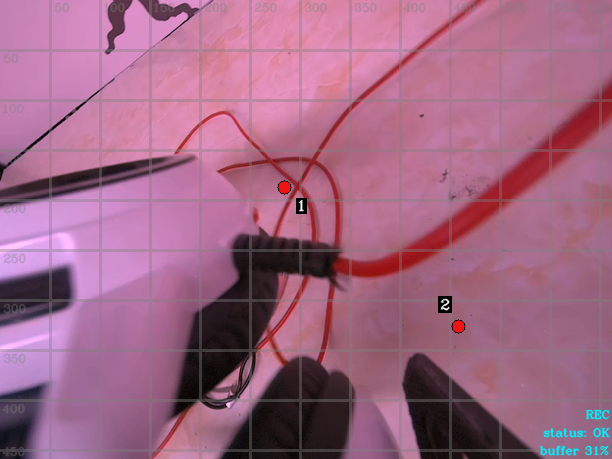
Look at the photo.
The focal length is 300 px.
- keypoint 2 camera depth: 20 cm
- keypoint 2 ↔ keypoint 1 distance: 17 cm
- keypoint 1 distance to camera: 28 cm
